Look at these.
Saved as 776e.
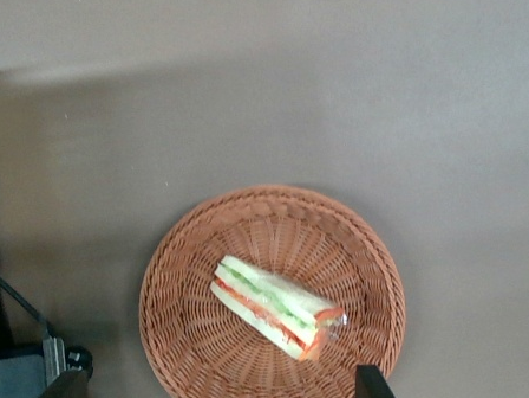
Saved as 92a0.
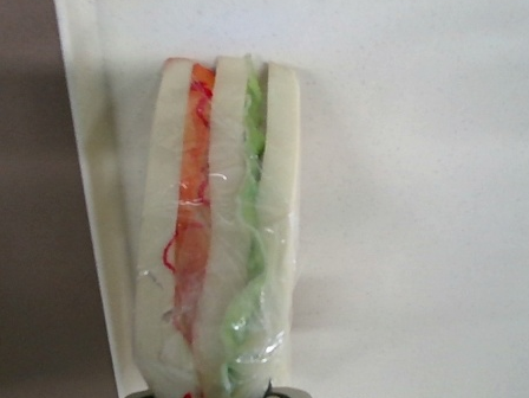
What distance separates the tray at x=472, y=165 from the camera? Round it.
20 cm

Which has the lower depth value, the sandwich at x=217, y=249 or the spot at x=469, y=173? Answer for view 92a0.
the sandwich at x=217, y=249

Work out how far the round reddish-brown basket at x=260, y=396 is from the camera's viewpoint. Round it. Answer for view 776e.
54 cm

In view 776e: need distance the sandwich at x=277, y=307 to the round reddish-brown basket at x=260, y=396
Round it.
16 cm

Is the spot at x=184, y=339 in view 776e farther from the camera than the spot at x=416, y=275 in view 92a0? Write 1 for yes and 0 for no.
1

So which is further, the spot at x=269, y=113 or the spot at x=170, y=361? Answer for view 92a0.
the spot at x=269, y=113

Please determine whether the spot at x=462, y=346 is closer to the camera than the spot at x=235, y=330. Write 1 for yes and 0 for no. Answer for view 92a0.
0

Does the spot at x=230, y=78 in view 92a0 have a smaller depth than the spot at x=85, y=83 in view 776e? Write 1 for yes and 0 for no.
1

